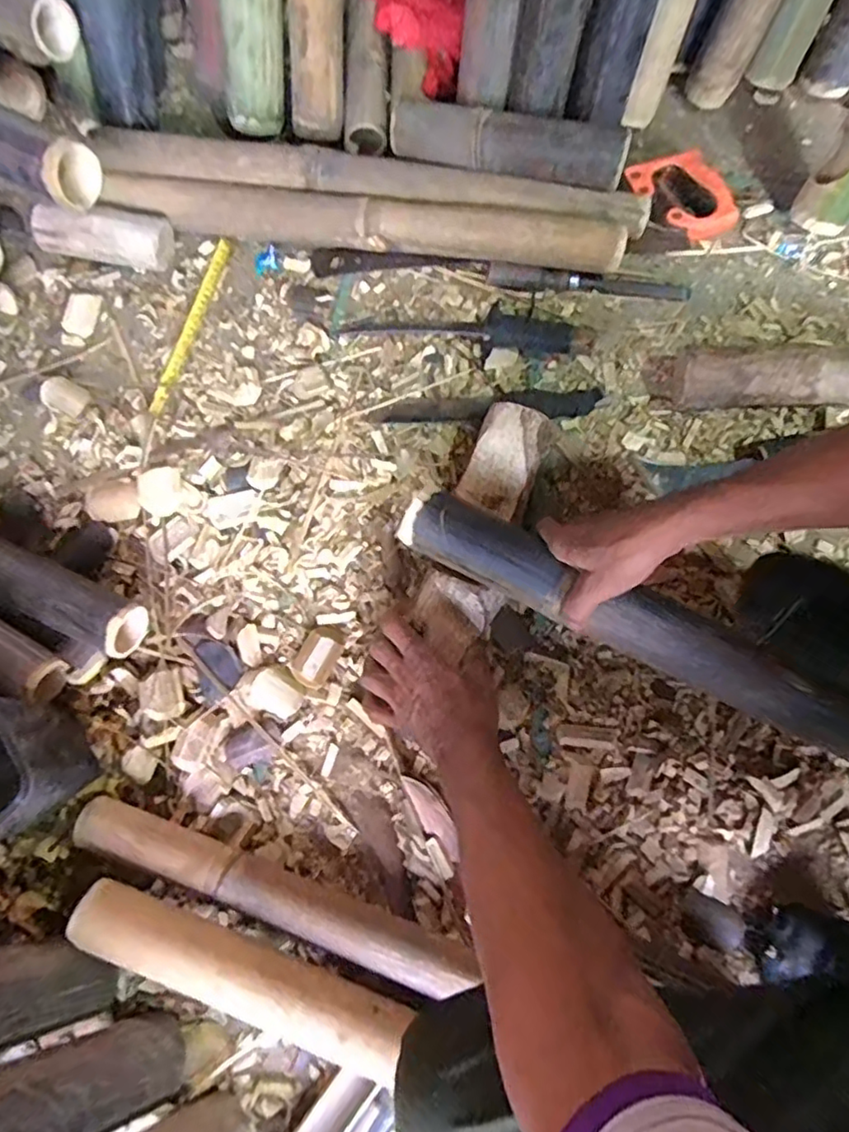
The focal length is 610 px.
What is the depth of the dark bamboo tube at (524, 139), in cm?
70.0
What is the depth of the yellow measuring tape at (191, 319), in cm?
74.4
